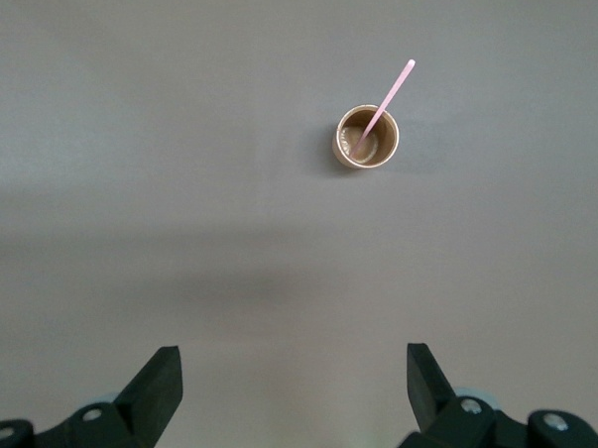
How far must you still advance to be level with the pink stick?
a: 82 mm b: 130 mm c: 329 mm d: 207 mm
c
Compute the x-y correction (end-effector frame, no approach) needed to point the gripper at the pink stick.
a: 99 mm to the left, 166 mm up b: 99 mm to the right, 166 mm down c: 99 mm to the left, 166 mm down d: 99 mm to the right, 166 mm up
d
